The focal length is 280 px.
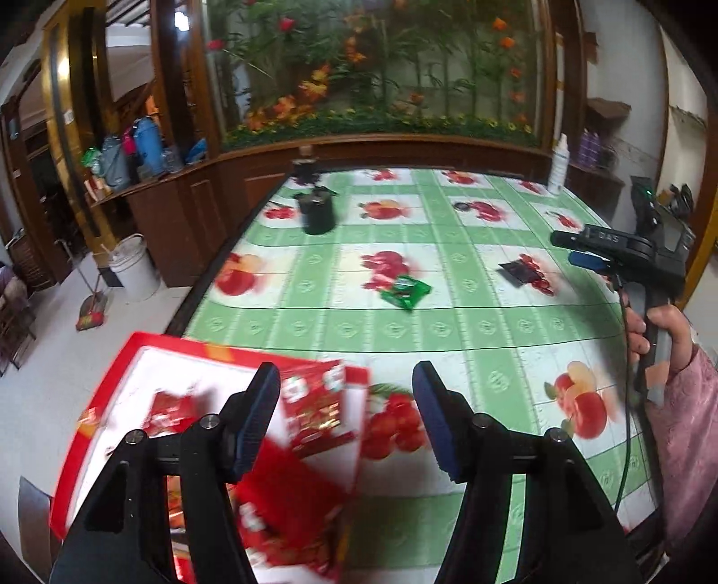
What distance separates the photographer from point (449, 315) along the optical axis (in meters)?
0.283

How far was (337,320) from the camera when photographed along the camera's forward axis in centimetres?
29.2

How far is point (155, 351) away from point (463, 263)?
15.57 inches

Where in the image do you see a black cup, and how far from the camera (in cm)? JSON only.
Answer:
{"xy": [317, 211], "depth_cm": 40.5}

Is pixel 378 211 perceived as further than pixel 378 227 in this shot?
Yes

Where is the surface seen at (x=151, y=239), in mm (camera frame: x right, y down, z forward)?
(-1164, -331, 1339)

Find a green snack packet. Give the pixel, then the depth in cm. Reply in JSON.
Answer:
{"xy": [404, 292], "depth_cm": 29.3}

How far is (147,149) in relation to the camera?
1.052 m

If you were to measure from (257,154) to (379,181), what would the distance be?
2.918 feet

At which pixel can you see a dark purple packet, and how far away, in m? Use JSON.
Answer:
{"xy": [521, 272], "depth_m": 0.320}

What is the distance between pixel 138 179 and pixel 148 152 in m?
0.164

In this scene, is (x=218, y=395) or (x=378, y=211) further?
(x=378, y=211)

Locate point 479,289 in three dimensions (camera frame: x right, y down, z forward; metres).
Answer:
(0.162, -0.007, 0.310)

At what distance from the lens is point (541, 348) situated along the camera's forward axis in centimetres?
23.5

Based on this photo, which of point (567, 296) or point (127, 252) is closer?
point (567, 296)

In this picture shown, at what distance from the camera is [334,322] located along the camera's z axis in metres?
0.290

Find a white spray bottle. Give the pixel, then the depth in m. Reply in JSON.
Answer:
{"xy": [559, 164], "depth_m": 0.498}

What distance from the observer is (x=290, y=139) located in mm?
1178

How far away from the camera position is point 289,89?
1030mm

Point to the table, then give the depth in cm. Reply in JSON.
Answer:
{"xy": [449, 333], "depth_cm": 26.6}

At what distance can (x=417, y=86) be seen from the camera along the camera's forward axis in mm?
1026

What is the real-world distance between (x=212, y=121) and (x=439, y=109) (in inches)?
44.70

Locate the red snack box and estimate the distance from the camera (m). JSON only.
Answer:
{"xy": [135, 355], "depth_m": 0.235}
